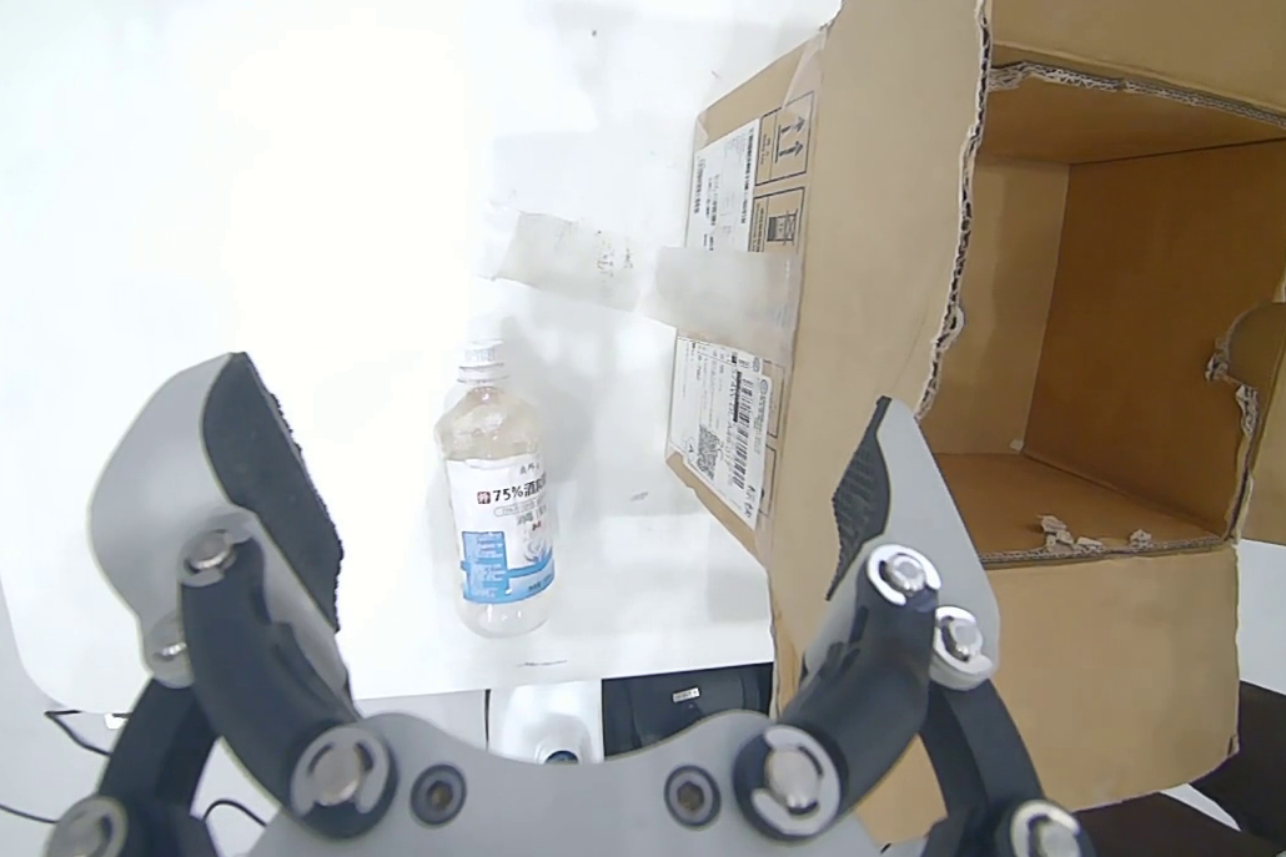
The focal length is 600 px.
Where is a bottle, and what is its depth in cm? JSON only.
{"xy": [490, 439], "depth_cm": 34.8}
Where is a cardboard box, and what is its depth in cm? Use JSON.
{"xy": [1078, 216], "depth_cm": 42.4}
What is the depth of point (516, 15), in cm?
35.5
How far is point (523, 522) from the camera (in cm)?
35.8
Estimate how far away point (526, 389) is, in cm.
40.3
